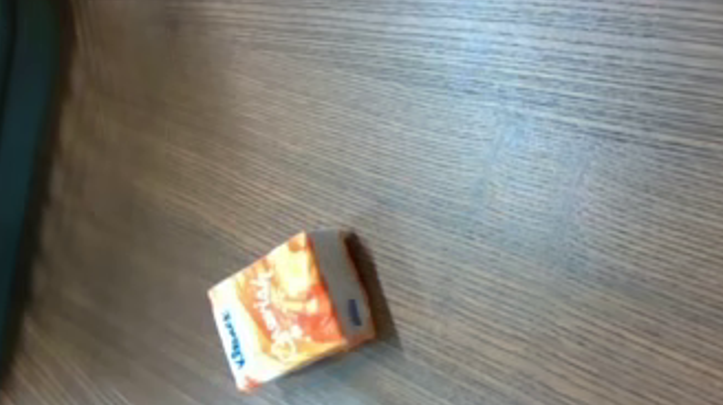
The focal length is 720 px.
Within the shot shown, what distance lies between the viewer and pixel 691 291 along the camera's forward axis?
23.2 centimetres

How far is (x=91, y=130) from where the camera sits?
459 millimetres

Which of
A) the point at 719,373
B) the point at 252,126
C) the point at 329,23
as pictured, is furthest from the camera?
the point at 252,126

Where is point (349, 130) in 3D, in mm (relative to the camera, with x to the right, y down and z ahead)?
(-5, -32, 326)

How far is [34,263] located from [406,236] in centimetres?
31.7

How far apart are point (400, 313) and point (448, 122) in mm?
83

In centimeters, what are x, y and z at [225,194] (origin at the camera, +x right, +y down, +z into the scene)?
(-7.1, -0.4, 37.7)

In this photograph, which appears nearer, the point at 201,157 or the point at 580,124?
the point at 580,124

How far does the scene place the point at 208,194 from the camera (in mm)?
386

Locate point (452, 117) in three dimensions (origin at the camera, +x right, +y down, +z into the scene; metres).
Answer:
(0.037, -0.034, 0.292)

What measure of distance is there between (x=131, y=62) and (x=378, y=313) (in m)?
0.23

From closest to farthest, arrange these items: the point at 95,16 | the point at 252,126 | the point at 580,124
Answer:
the point at 580,124
the point at 252,126
the point at 95,16

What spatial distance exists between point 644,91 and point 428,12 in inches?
3.87

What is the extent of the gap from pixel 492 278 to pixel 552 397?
50 millimetres

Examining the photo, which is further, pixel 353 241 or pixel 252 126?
pixel 252 126

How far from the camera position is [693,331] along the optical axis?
23.1cm

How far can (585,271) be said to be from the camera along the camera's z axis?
25.4 cm

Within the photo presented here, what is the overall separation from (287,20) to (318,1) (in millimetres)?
21

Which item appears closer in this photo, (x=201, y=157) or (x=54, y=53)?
(x=201, y=157)

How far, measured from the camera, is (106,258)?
44.4 cm

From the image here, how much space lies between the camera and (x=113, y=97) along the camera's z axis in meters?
0.44

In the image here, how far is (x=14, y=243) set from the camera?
497mm

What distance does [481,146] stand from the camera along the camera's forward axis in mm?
284
